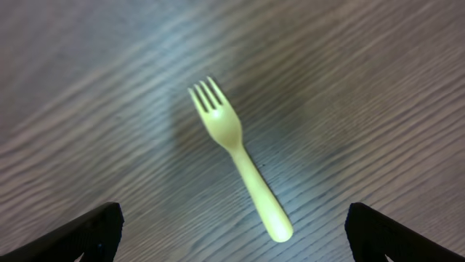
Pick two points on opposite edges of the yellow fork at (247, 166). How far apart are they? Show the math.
Actual size ≈ 15.4 cm
Opposite edges: (200, 87), (290, 237)
Size in pixels = √((290 - 200)² + (237 - 87)²) = 175 px
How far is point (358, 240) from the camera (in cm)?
8.6
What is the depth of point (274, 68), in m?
0.181
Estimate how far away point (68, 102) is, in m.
0.177
